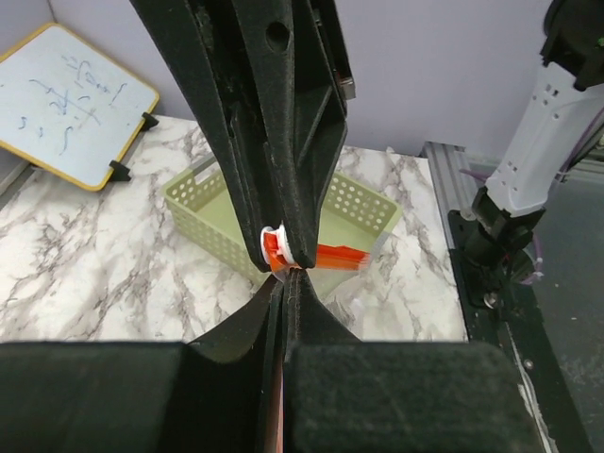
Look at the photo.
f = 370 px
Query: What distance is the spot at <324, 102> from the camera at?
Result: I'd say 15.8 cm.
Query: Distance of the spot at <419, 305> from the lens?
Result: Somewhere near 54.7 cm.
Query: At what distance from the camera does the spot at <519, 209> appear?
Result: Its depth is about 47.8 cm.
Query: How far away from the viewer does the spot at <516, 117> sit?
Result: Its depth is about 75.4 cm.
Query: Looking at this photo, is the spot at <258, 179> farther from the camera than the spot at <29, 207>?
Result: Nope
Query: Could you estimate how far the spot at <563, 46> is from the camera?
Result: I'd estimate 35.2 cm.
